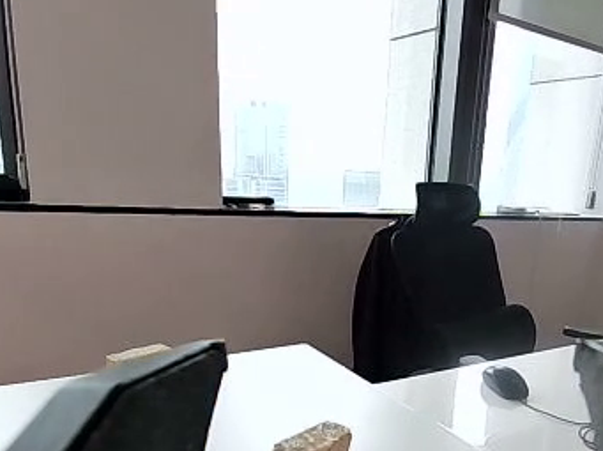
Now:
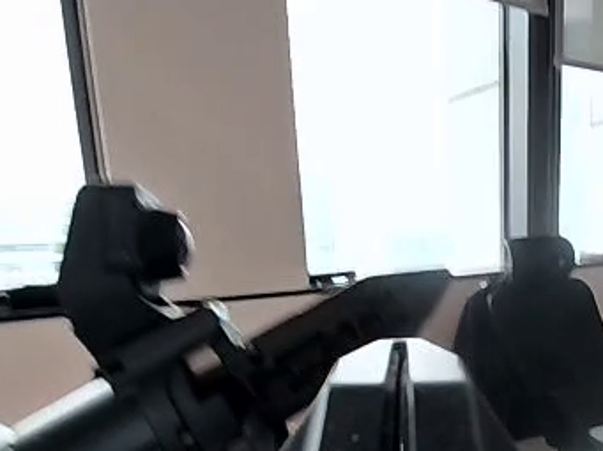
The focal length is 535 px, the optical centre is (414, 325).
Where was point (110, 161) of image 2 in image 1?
[18, 56]
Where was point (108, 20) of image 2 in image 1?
out of view
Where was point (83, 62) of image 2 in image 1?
out of view
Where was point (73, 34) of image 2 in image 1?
out of view
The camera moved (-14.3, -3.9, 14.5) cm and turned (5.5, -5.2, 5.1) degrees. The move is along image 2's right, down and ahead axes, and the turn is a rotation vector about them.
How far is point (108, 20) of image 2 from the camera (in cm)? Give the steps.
Match in image 1: out of view, so can't triangulate
Depth by eye ≈ 120.8 cm
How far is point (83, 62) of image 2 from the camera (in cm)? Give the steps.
Match in image 1: out of view, so can't triangulate
Depth by eye ≈ 121.5 cm
